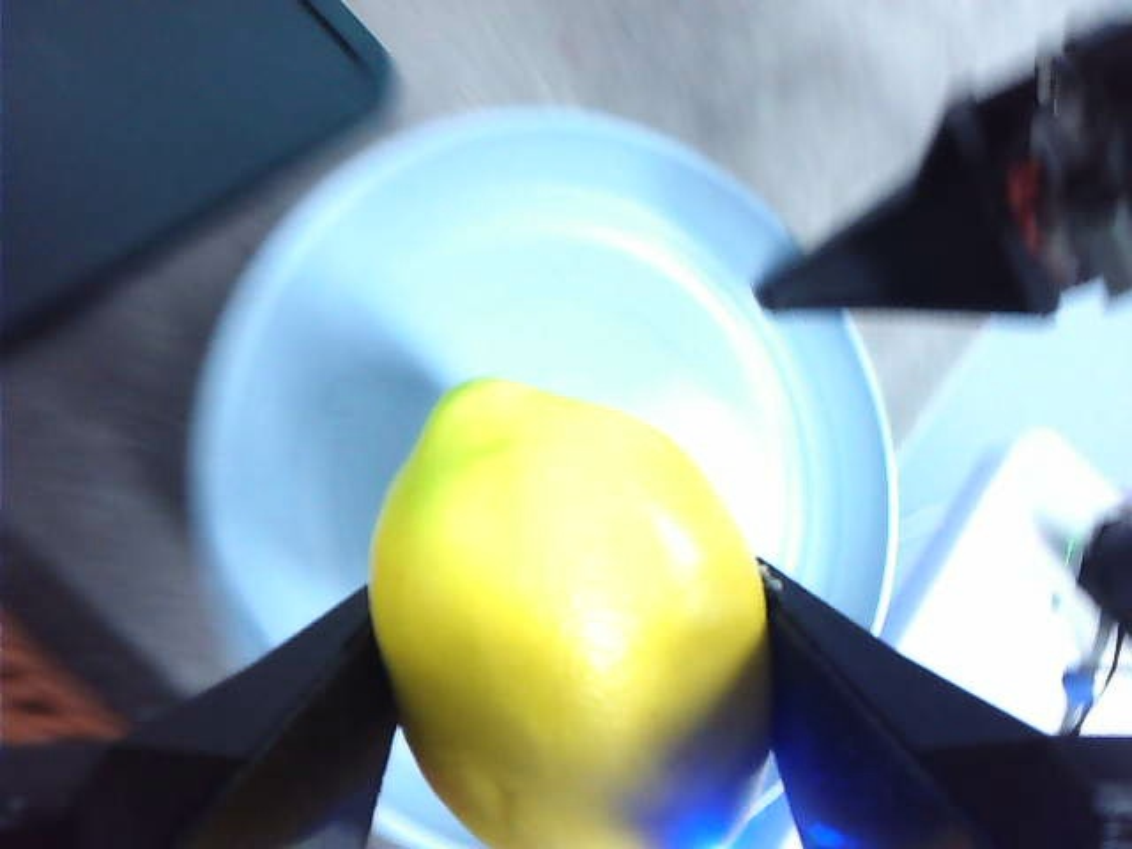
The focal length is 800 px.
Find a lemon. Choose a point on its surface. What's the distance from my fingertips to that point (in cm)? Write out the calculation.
Where the fingertips would meet: at (578, 587), depth ~ 13.3 cm
Lemon: at (568, 600), depth ~ 9.2 cm
Forward = object depth - fingertip depth = 9.2 - 13.3 = -4.1 cm
Right of the fingertips ~ -0.1 cm
Down from the fingertips ~ -0.7 cm
Straight-line distance = sqrt(forward**2 + right**2 + down**2) = sqrt((-4.1)**2 + (-0.1)**2 + (-0.7)**2) = 4.2 cm
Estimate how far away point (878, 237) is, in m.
0.23
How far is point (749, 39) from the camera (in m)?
0.44
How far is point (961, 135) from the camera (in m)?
0.21
